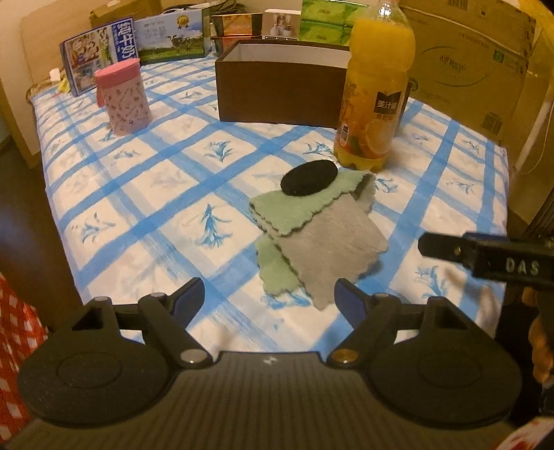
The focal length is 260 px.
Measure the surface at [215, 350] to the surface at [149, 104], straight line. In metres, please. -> 0.549
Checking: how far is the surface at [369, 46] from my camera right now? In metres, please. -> 0.243
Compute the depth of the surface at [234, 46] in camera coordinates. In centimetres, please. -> 48.6
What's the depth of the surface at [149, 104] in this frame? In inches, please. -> 20.3
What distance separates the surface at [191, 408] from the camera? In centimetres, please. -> 4.0
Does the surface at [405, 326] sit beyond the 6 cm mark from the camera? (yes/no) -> yes
